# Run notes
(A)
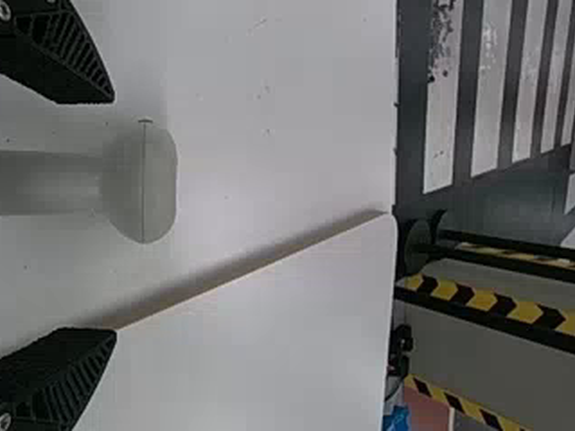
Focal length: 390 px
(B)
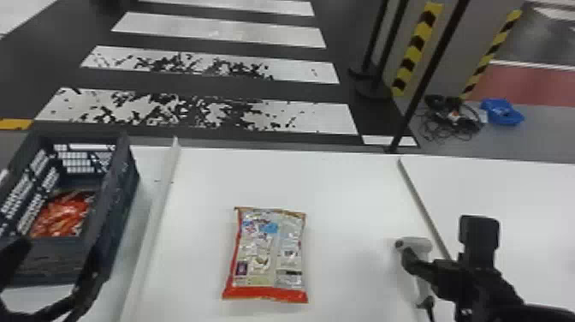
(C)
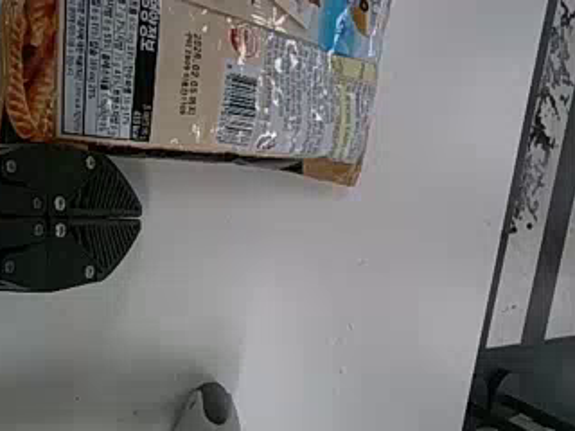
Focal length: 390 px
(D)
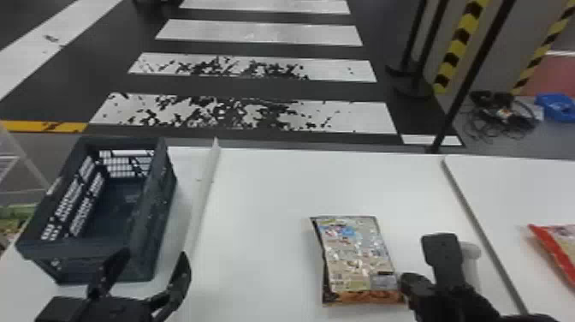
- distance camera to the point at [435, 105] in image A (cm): 226
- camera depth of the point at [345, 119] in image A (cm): 42
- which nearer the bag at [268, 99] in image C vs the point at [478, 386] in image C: bag at [268, 99] in image C
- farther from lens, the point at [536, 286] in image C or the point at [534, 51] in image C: point at [536, 286] in image C
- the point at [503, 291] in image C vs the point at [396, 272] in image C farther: point at [503, 291] in image C
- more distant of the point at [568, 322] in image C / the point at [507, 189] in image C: point at [568, 322] in image C
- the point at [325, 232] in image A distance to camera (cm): 42
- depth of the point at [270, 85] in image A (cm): 33
